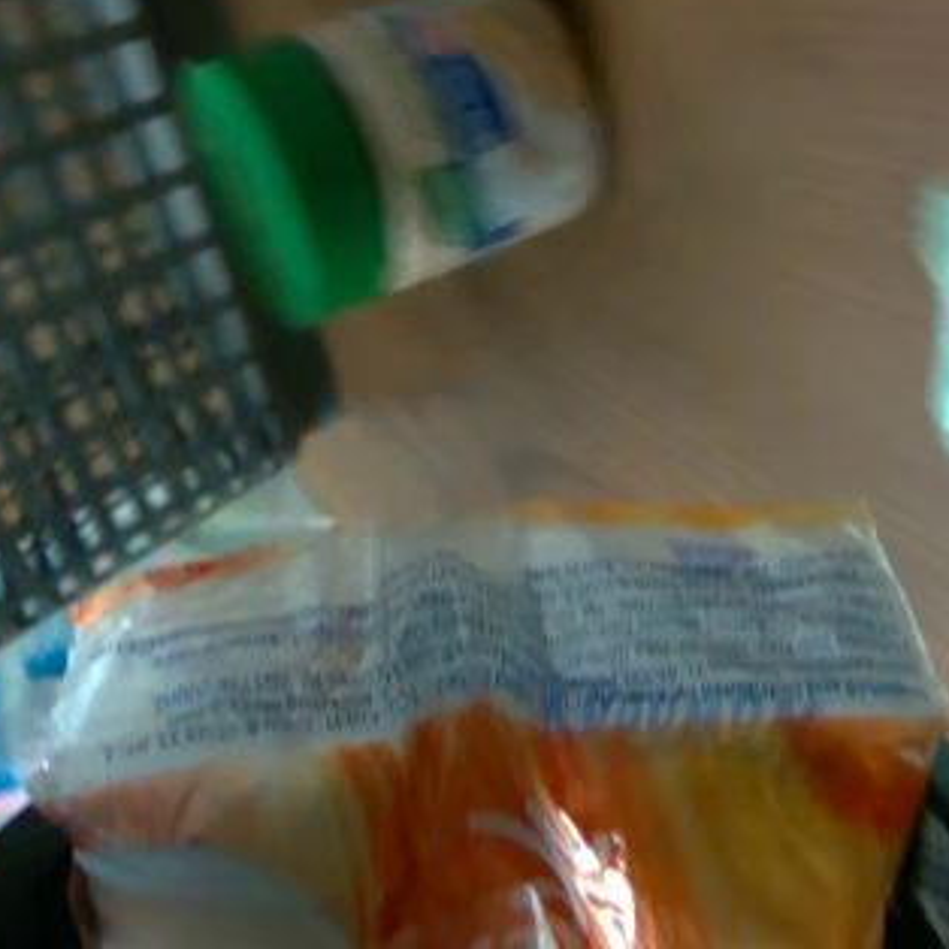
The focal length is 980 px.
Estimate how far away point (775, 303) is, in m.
0.215
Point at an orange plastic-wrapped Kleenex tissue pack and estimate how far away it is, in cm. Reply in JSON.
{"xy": [554, 723], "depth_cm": 6.6}
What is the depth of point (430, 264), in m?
0.233
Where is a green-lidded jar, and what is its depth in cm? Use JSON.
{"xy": [391, 131], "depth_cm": 21.6}
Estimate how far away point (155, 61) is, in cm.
45.3
